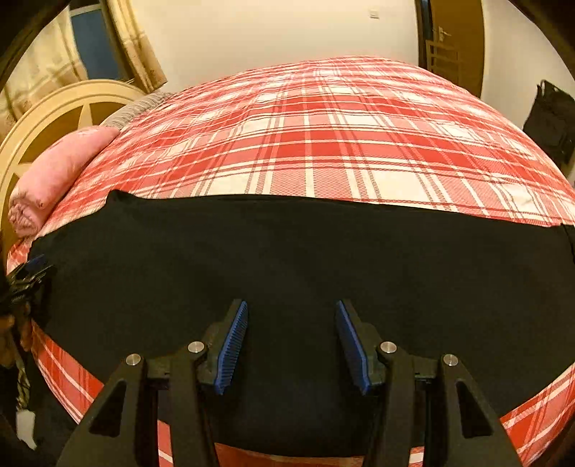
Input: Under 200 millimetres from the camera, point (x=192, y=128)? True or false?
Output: false
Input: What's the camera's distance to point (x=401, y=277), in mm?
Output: approx. 119 millimetres
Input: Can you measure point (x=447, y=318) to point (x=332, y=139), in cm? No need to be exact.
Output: approx. 22 centimetres
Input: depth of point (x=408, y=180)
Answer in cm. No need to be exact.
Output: approx. 18 centimetres
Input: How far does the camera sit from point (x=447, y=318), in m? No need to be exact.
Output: approx. 0.10 metres
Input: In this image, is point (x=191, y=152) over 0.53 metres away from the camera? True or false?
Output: false
